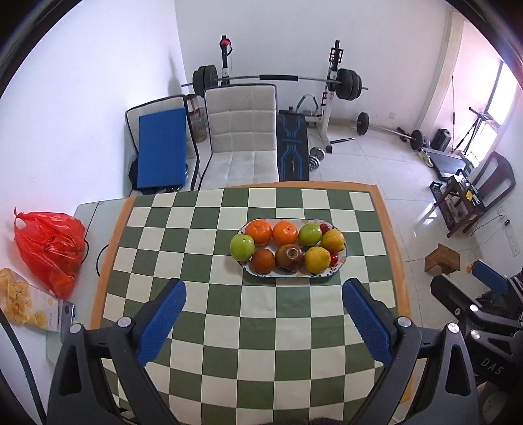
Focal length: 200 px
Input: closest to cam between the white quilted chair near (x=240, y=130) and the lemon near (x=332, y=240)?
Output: The lemon is nearer.
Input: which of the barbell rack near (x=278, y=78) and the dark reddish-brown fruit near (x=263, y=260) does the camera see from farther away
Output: Looks like the barbell rack.
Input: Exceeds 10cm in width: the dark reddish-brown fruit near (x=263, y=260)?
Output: No.
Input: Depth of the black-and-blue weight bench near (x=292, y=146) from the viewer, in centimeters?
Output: Approximately 162.0cm.
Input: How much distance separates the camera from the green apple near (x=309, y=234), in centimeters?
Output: Roughly 46.9cm.
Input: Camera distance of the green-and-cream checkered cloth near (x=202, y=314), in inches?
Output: It's roughly 16.4in from the lens.
